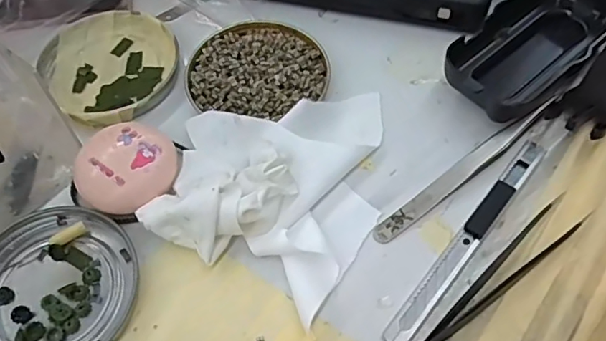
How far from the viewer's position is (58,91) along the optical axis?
1.028 ft

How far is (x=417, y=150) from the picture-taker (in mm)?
284

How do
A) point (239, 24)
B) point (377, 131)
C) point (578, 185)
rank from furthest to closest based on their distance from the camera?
point (239, 24) > point (377, 131) > point (578, 185)

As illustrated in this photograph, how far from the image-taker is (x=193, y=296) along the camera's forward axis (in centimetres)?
25.1

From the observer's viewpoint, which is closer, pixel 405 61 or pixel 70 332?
pixel 70 332

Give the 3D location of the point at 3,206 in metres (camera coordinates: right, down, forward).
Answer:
(-0.145, 0.018, 0.264)

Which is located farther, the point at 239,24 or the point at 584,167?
the point at 239,24

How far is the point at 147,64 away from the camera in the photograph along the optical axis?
12.73 inches

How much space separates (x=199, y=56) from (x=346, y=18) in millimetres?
94

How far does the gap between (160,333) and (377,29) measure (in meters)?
0.211

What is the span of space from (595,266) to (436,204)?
7.5 cm

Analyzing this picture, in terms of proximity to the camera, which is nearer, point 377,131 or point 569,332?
point 569,332

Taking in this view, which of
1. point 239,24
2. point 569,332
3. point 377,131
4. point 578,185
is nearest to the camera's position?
point 569,332

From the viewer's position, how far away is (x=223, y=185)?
24.8 cm

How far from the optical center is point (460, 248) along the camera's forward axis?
251 mm

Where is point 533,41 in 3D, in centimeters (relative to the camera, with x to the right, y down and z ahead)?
(13.5, -7.6, 31.7)

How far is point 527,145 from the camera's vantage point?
0.899 ft

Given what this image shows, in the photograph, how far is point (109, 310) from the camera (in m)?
0.248

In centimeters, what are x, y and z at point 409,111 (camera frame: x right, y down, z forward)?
(5.9, -3.3, 29.9)

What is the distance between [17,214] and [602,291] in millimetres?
277

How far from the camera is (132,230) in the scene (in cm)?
26.0

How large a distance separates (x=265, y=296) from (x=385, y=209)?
0.072m

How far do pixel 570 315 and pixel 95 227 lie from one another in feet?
0.722
